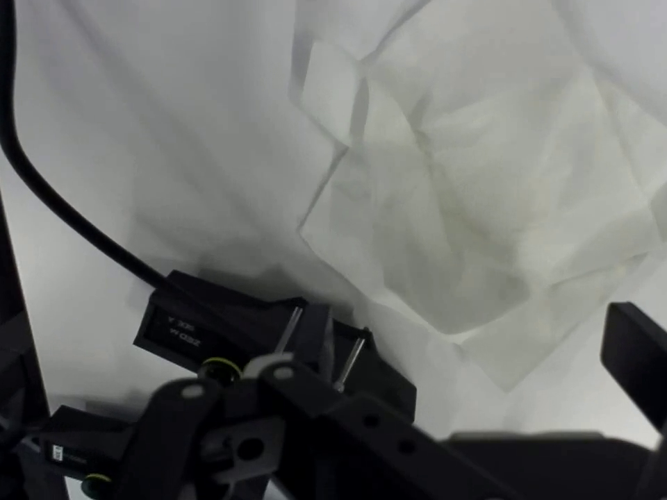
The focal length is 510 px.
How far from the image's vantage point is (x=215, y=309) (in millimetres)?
231

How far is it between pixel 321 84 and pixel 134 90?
80 millimetres

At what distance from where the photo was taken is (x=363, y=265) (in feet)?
0.757

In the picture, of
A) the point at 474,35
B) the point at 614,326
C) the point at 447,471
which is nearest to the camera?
the point at 447,471

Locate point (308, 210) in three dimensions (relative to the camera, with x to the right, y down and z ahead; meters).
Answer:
(-0.010, -0.017, 0.225)

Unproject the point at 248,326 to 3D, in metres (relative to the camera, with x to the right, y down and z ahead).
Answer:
(-0.037, 0.033, 0.228)

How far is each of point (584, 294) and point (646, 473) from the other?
0.153m

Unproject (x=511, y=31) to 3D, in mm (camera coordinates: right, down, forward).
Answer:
(61, -75, 171)

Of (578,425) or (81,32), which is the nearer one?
(81,32)

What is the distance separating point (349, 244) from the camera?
22.7 cm

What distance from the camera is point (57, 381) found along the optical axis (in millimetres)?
326

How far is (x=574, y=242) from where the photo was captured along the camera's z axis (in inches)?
7.91

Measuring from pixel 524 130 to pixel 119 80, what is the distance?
16.4 centimetres

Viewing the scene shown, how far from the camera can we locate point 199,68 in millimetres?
207

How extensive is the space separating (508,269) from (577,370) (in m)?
0.066

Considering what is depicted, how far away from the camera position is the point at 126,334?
29.1 centimetres

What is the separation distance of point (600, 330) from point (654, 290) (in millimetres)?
30

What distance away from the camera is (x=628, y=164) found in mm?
181

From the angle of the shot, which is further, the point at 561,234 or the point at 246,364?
the point at 246,364

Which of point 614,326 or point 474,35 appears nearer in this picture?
point 614,326

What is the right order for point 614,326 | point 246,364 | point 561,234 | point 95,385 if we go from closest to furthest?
point 614,326, point 561,234, point 246,364, point 95,385

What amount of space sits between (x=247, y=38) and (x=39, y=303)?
19.6 centimetres

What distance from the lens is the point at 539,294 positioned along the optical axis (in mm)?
216
